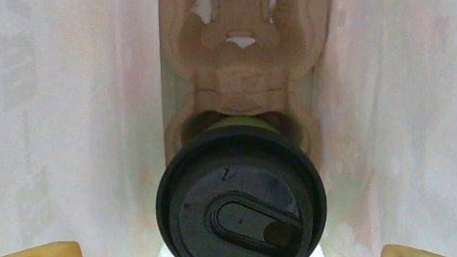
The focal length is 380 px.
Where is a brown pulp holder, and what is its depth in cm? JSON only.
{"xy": [234, 81], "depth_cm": 25.6}
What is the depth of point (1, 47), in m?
0.095
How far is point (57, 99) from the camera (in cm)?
12.7
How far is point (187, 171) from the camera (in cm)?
18.9
